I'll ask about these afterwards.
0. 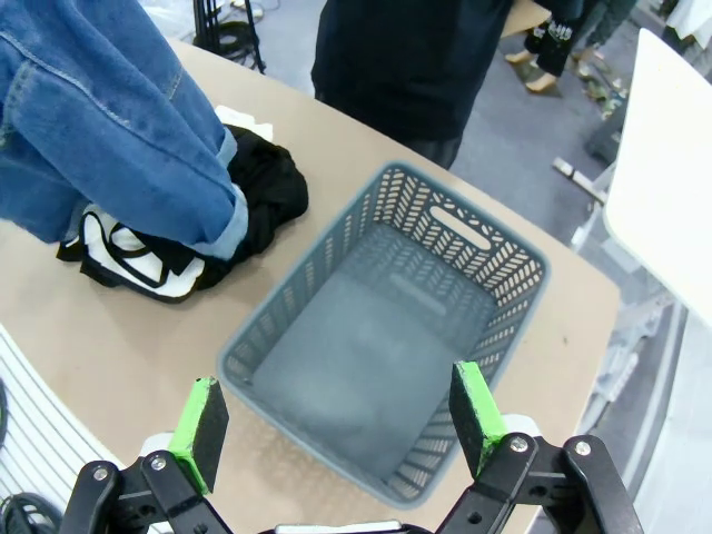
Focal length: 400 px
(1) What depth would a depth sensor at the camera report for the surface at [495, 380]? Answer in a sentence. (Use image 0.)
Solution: It's roughly 35.8 centimeters from the lens.
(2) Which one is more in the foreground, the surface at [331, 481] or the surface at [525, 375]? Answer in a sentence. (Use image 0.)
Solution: Pretty sure it's the surface at [331, 481].
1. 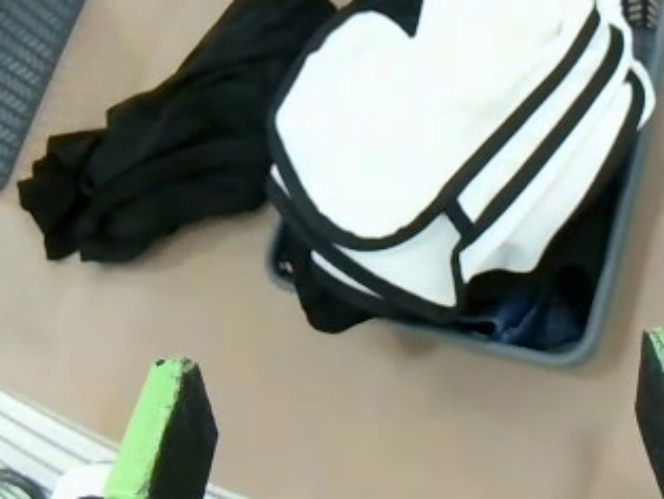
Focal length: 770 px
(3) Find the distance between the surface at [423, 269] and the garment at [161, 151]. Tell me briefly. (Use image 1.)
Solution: About 34.4 centimeters apart.
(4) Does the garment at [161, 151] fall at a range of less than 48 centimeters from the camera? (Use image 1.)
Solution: Nope.
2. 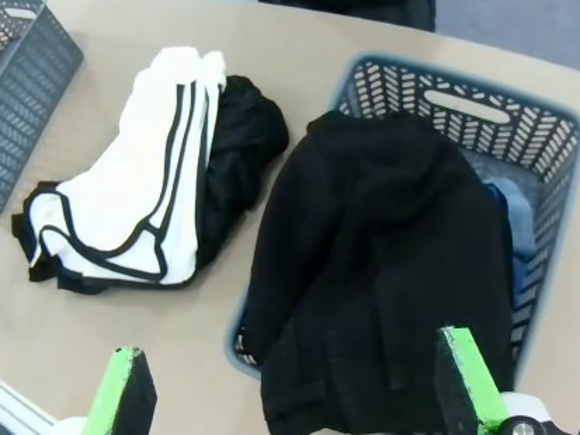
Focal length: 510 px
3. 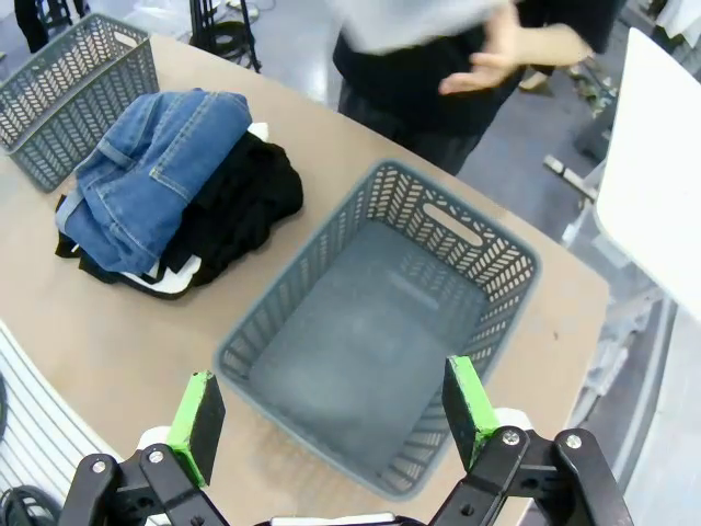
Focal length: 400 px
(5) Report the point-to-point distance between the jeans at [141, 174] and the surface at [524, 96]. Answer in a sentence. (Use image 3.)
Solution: It's about 223.3 centimeters.
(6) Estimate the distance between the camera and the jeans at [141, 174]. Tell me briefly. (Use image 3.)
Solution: Somewhere near 38.9 centimeters.
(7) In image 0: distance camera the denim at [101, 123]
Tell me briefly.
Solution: Estimated at 20.9 centimeters.
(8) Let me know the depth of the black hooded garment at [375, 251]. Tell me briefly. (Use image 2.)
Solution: Roughly 34.6 centimeters.
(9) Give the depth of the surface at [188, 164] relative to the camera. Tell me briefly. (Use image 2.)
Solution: Depth: 51.7 centimeters.
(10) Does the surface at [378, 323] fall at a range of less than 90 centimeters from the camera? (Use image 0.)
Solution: Yep.
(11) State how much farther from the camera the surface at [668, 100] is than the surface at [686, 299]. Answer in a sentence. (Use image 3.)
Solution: The surface at [668, 100] sits 27.8 centimeters further back.
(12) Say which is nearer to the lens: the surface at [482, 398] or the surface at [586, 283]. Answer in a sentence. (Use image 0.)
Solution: The surface at [482, 398] is nearer.
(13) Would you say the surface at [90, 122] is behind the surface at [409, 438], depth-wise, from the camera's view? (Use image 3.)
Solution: Yep.
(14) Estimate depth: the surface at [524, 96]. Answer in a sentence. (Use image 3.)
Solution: I'd say 200.7 centimeters.
